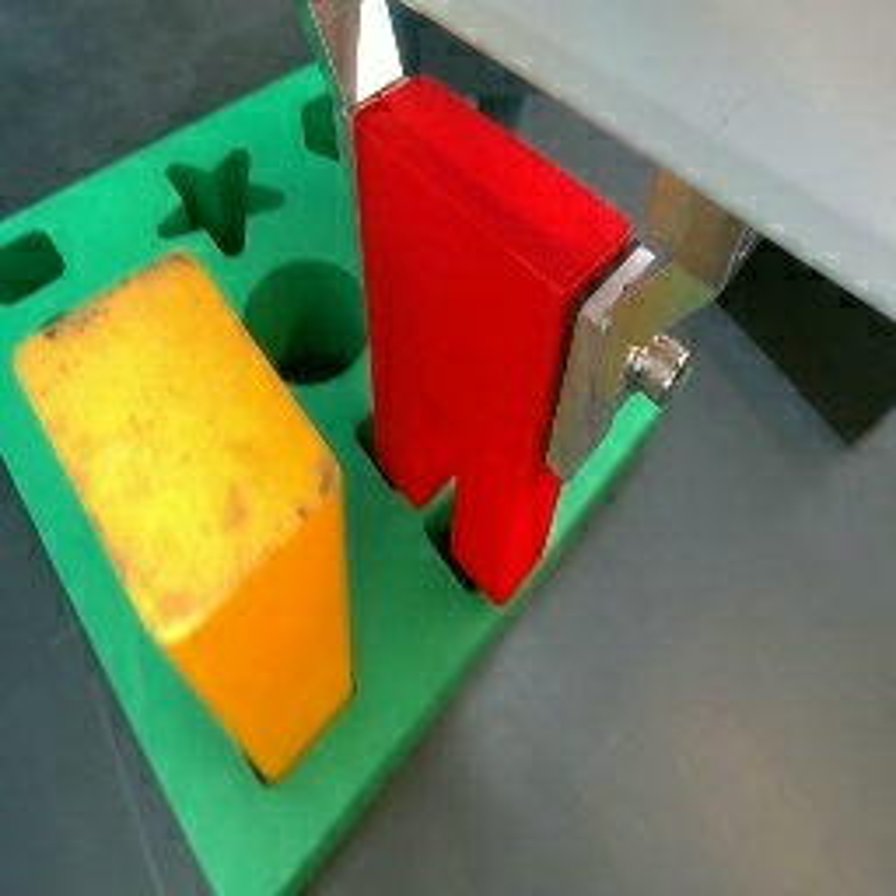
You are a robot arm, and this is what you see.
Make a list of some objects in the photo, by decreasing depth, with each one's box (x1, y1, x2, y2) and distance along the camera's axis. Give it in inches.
green shape sorter board: [0, 66, 658, 892]; 10.1 in
yellow block: [18, 256, 354, 780]; 3.1 in

